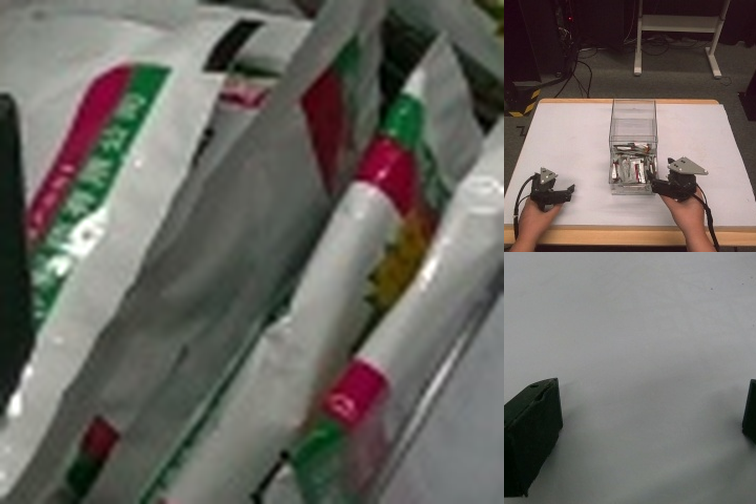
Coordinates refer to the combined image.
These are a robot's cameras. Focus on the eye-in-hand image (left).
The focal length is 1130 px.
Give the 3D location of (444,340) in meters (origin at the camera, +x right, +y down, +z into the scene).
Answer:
(0.021, 0.010, 0.124)

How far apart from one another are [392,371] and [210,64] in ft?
0.179

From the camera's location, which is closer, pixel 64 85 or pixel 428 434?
pixel 428 434

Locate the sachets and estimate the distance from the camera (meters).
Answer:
(267, 262), 0.139 meters

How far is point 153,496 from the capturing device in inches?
4.94

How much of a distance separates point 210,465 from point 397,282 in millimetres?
33

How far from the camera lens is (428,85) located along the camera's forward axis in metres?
0.142

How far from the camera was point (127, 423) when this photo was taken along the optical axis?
0.125 m

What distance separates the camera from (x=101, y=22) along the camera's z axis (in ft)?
0.572

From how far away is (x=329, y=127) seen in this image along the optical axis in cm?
14.2

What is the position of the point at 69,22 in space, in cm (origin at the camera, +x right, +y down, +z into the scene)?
(-2.9, -3.7, 18.0)

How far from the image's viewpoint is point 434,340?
0.401 feet

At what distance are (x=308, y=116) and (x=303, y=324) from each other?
26 mm

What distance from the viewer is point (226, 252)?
13.1 cm

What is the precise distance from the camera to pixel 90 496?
0.401 feet

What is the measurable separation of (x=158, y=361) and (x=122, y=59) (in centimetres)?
5.5
